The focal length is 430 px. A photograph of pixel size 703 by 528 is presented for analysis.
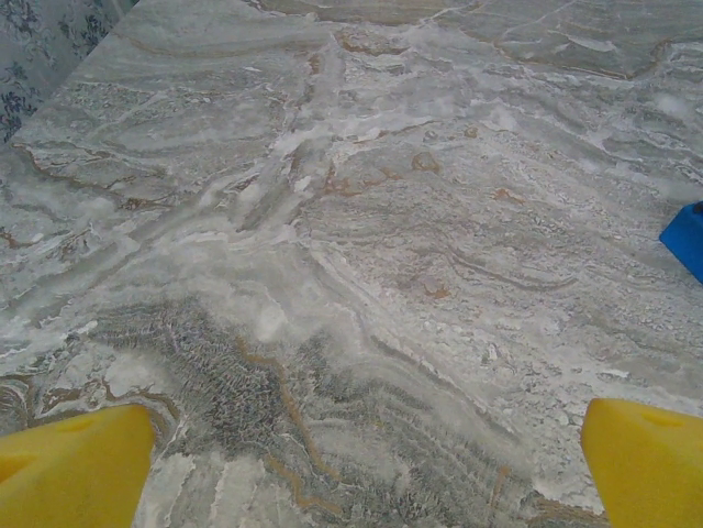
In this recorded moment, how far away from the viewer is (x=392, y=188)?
205mm

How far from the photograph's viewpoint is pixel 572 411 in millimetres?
141

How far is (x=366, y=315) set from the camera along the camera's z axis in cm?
16.7

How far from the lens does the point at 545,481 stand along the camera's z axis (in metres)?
0.130

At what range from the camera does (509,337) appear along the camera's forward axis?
158mm

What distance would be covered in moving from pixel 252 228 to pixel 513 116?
15.1cm

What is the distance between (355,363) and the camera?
0.510 ft

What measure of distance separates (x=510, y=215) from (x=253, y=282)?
0.379ft

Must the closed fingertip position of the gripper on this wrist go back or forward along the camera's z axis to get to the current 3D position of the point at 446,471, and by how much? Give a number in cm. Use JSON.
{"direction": "forward", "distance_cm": 4.0}

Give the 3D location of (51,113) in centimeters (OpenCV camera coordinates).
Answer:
(-18.6, -9.2, 25.9)

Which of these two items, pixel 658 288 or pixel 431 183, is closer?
pixel 658 288

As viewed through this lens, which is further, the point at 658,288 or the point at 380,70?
the point at 380,70

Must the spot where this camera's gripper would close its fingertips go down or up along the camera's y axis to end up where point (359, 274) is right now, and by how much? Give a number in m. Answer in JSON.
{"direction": "up", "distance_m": 0.031}

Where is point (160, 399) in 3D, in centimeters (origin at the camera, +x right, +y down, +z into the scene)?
(-6.9, 4.8, 15.1)

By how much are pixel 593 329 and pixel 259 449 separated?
12.6 cm

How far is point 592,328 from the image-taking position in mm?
158

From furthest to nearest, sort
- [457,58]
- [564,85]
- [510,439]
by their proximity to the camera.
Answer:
[457,58], [564,85], [510,439]

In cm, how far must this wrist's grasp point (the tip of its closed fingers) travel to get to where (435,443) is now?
5.6

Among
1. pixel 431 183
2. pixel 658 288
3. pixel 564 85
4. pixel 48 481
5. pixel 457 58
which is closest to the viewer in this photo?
pixel 48 481

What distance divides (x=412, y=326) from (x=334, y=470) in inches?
2.26

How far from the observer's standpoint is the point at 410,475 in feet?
0.436

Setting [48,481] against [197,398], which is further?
[197,398]

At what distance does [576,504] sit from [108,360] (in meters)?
0.166

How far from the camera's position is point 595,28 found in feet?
0.920

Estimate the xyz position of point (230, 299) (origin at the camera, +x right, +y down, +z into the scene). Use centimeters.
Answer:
(-5.1, 1.4, 17.4)

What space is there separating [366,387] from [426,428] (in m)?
0.024

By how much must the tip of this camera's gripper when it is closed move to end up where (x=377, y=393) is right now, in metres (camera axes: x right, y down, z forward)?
(0.006, 0.009, 0.056)
